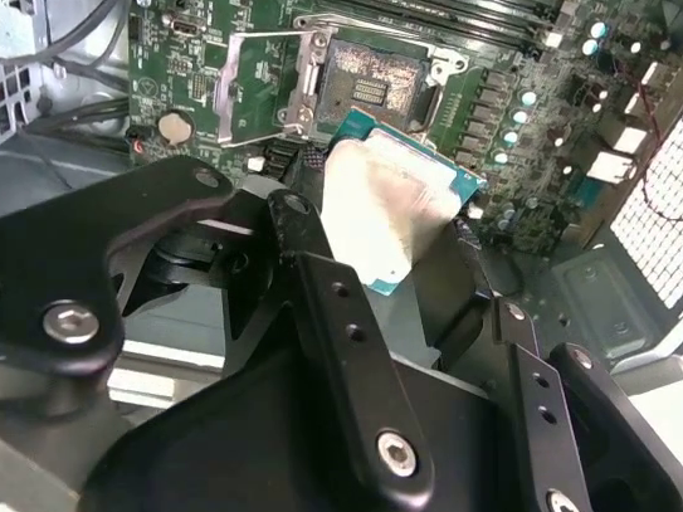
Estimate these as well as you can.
Question: Tell me by how much the spot at <580, 200> is farther from the camera than the spot at <630, 272>. In meters, please. Tell me briefly.
Answer: Around 0.052 m deeper.

Question: Now find how far the spot at <108, 305> is from the spot at <580, 200>. In meters, please. Tell me briefly.
Answer: Close to 0.332 m.

Question: What's the depth of the spot at <372, 71> in this frame, in meters? Tell me briefly.
Answer: I'd say 0.286 m.

Question: Looking at this photo, what's the depth of the spot at <176, 169>, in meters? Tell me briefly.
Answer: The spot at <176, 169> sits about 0.100 m away.

Question: Please report the distance between the lens and the spot at <108, 305>. In meters, please. Tell me briefly.
Answer: Roughly 0.066 m from the viewpoint.

Question: Range to the spot at <326, 250>, in meters? Tell me briefly.
Answer: Close to 0.100 m.

Question: Measure the spot at <630, 272> to the spot at <372, 71>, straight line. In meters, please. Tell me briefly.
Answer: The distance is about 0.187 m.

Question: Tell me the distance between the spot at <326, 250> and the spot at <176, 169>. In meters, please. Tell me briefly.
Answer: That's roughly 0.034 m.

